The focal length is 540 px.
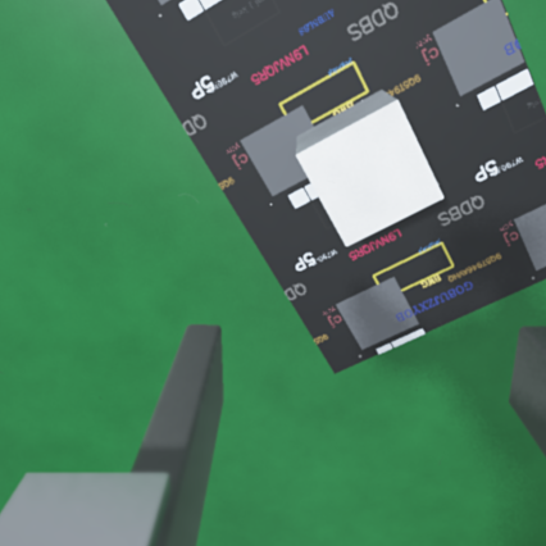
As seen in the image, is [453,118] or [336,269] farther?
[336,269]

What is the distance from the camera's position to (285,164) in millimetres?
262

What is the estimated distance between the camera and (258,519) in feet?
1.235

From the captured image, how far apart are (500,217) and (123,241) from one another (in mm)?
198

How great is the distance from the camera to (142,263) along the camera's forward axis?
0.304m

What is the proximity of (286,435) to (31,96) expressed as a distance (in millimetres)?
242

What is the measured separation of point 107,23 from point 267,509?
0.309 meters

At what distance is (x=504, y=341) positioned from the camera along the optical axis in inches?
12.30

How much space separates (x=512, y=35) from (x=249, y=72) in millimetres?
119

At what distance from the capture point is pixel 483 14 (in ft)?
0.755

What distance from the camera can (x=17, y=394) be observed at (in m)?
0.344

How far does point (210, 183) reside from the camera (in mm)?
283

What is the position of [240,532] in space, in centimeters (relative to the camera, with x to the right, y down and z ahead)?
(-2.2, 17.6, 38.2)

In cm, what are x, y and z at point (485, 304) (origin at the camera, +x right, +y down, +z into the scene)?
(11.3, 1.6, 28.7)

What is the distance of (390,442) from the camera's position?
34.5 centimetres

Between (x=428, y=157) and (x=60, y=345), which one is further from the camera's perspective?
(x=60, y=345)

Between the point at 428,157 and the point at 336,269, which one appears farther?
the point at 336,269
